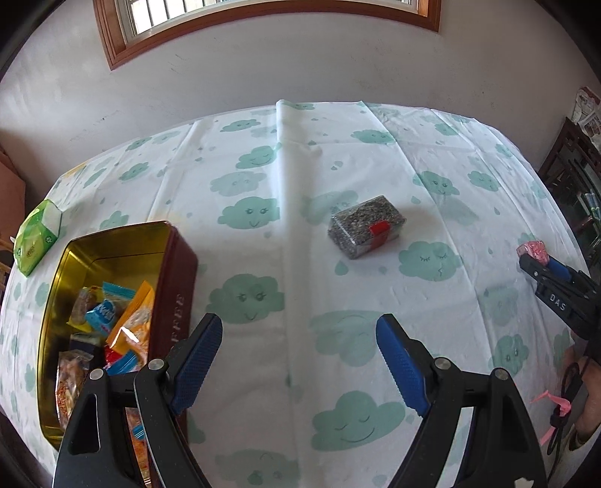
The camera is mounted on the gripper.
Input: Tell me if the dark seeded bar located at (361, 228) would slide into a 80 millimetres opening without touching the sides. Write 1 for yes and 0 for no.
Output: 1
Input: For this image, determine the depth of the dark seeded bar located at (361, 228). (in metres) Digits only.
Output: 0.18
